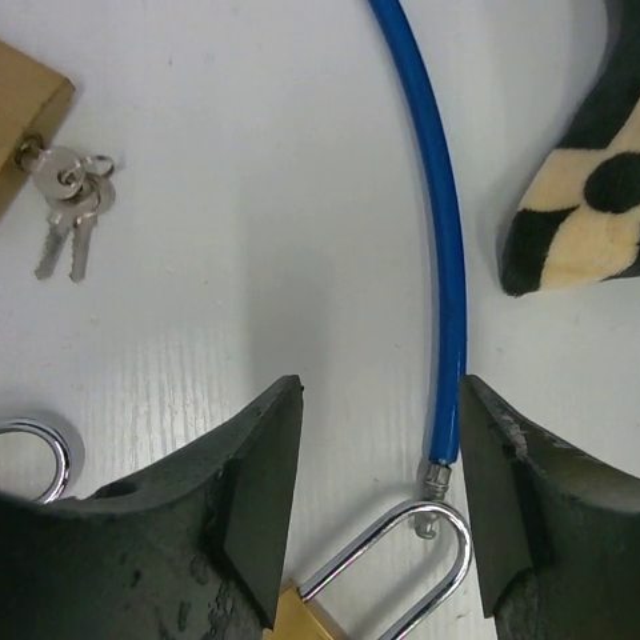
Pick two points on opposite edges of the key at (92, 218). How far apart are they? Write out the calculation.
Real size ≈ 4.3 cm
Edge pixels: (72, 280), (105, 178)
Apparent size = √((105 - 72)² + (280 - 178)²) = 107 px
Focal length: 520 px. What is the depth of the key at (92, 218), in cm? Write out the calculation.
Depth = focal length · real size / apparent size = 520 · 4.3 / 107 = 20.9 cm
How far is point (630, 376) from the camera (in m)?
0.258
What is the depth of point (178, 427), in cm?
21.1
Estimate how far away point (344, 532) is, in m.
0.223
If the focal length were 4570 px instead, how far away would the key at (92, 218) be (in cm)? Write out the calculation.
Depth = focal length · real size / apparent size = 4570 · 4.3 / 107 = 183.7 cm
